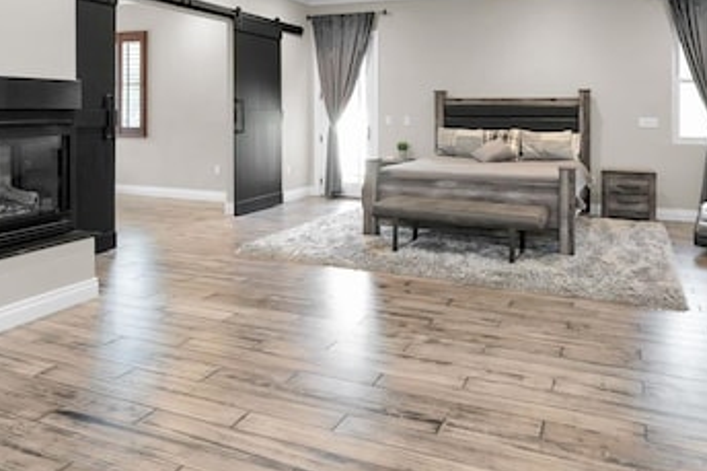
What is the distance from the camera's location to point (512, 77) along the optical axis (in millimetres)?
6875

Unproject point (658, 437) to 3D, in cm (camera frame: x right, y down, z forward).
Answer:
(118, 76, 214)

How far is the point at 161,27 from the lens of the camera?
8238mm

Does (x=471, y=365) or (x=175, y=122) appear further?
(x=175, y=122)

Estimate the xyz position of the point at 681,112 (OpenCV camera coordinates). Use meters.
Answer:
(3.91, -1.45, 6.06)

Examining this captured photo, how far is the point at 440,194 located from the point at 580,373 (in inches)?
112

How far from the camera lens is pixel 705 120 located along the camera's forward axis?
596 centimetres

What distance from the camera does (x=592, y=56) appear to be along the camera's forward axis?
20.8 feet

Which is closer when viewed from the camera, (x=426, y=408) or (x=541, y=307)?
(x=426, y=408)

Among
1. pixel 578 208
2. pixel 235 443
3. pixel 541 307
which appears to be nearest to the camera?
pixel 235 443

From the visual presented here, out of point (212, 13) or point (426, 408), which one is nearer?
point (426, 408)

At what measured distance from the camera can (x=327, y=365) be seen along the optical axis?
2925 millimetres

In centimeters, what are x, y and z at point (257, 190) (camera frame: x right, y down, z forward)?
(-120, -64, 749)

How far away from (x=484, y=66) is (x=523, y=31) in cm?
67

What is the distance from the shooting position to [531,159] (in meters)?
6.23

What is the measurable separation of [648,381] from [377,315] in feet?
5.22

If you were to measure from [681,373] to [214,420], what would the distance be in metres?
2.13

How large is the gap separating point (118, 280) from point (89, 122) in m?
1.58

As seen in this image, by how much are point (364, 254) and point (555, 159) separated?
2.73 metres

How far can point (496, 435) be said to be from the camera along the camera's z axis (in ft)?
7.33

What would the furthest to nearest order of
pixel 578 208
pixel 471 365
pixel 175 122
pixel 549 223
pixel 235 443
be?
pixel 175 122 → pixel 578 208 → pixel 549 223 → pixel 471 365 → pixel 235 443

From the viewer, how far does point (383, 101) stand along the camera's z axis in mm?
7812

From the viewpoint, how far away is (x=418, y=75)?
7.48 m
